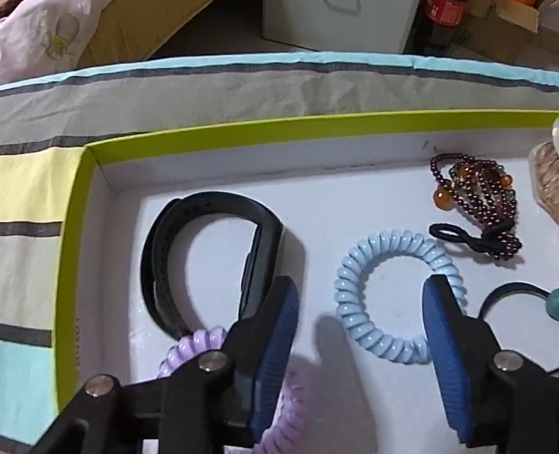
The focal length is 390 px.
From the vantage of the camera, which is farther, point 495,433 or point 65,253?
point 65,253

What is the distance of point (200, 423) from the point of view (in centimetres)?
6.7

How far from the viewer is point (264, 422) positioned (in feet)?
0.253

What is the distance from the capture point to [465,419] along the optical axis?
6.7cm

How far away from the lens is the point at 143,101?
20.3cm

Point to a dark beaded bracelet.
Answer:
(479,200)

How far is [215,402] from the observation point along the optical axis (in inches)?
3.03

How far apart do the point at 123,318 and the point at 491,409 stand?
13.4 centimetres

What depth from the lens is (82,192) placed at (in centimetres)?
14.6

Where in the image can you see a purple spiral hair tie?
(288,426)

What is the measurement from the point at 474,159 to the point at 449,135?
18 millimetres

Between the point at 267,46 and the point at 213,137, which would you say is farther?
the point at 267,46

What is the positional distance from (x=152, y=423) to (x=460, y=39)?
118.1 centimetres

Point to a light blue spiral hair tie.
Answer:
(396, 295)

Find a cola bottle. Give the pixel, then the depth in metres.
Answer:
[444,13], 0.795 metres

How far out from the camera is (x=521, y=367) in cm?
6.9

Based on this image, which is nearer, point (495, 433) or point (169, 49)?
point (495, 433)

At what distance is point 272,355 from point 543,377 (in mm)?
63

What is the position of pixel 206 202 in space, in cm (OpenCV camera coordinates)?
(-3.0, -0.9, 15.8)

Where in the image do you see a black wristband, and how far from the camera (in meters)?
[212,251], 0.162 meters

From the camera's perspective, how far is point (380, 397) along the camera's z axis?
134mm

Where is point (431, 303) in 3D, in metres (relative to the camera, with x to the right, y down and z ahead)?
(0.043, 0.023, 0.105)
